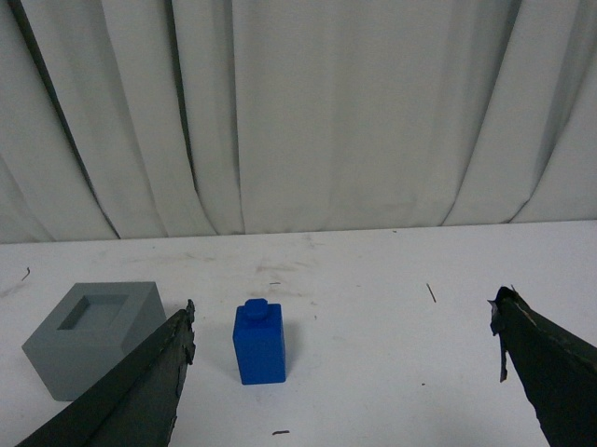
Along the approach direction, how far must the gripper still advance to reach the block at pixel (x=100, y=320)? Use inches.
7.6 in.
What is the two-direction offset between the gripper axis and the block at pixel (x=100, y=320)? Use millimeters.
Left: 205 mm; down: 193 mm.
